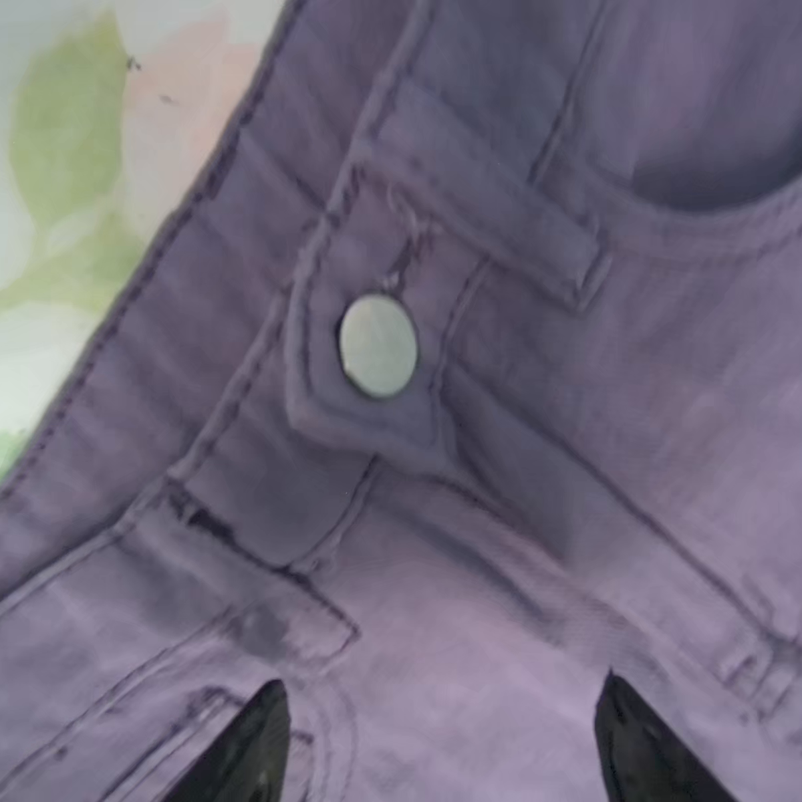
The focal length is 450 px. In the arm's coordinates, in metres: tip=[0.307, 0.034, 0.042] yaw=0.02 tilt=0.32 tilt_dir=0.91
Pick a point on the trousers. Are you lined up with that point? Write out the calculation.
Trousers: pixel (722, 469)
Spot straight below the gripper: (424, 598)
Error right in the image ≈ 0.087 m
Error up in the image ≈ 0.029 m
Image right, in the arm's axes = (cos(yaw), sin(yaw)) = (cos(0.02), sin(0.02)) = (1.000, 0.020)
Image up, in the arm's axes = (-sin(yaw), cos(yaw)) = (-0.020, 1.000)
Move = error right · image right + error up · image up = 0.087 · (1.000, 0.020) + 0.029 · (-0.020, 1.000) = (0.086, 0.031) m
Goal = tip + move = (0.307, 0.034) + (0.086, 0.031) = (0.393, 0.065) m
Length of the move = √(0.086² + 0.031²) = 0.091 m
Lined up (within 0.02 m)? 0.091 ≥ 0.02, so no
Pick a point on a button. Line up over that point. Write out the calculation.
Button: pixel (379, 335)
Spot straight below the gripper: (424, 598)
Error right in the image ≈ -0.011 m
Error up in the image ≈ 0.065 m
Image right, in the arm's axes = (cos(yaw), sin(yaw)) = (cos(0.02), sin(0.02)) = (1.000, 0.020)
Image up, in the arm's axes = (-sin(yaw), cos(yaw)) = (-0.020, 1.000)
Move = error right · image right + error up · image up = -0.011 · (1.000, 0.020) + 0.065 · (-0.020, 1.000) = (-0.012, 0.065) m
Goal = tip + move = (0.307, 0.034) + (-0.012, 0.065) = (0.295, 0.099) m
Length of the move = √((-0.012)² + 0.065²) = 0.066 m
Lined up before the move (within 0.02 m)? 0.066 ≥ 0.02, so no
